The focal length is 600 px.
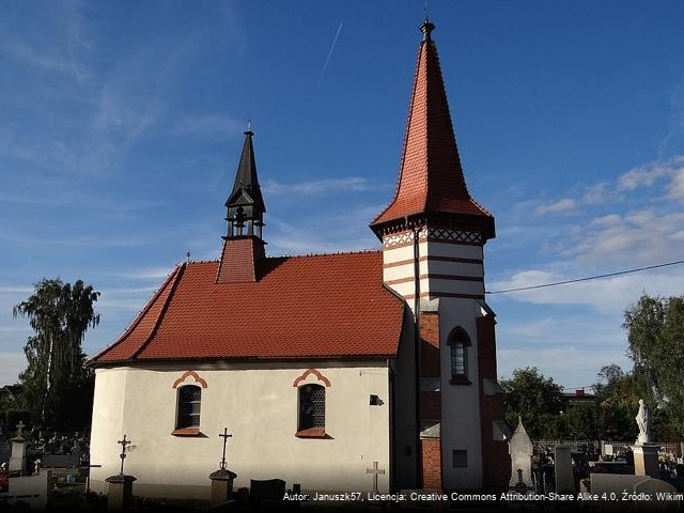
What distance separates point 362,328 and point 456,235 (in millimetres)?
5184

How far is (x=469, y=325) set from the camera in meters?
22.8

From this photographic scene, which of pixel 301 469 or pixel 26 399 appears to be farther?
pixel 26 399

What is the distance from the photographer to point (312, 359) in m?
22.0

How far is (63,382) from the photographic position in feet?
157

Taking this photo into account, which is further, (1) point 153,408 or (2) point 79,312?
(2) point 79,312

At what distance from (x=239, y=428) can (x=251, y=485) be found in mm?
3924

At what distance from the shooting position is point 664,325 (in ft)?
123

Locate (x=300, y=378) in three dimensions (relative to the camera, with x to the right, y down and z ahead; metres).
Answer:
(-1.51, 4.48, 21.99)

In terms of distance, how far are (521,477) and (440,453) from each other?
2.70 meters

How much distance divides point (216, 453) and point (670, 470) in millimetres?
22365

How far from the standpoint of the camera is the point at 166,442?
888 inches

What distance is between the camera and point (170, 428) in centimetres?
2268

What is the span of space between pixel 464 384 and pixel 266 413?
7.29m

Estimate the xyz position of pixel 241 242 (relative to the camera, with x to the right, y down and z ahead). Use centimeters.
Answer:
(-459, -65, 2724)

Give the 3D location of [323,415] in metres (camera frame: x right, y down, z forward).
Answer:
(-0.68, 5.75, 21.79)

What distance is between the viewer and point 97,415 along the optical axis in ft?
77.7

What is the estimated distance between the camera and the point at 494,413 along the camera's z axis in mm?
21851

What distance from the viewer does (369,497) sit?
20.1 m

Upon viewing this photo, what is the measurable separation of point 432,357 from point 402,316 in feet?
6.02

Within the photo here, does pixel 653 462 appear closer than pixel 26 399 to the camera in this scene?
Yes

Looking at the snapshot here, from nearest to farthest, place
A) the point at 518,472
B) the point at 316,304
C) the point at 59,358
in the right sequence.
the point at 518,472 < the point at 316,304 < the point at 59,358

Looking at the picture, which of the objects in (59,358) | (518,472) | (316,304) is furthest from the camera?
(59,358)
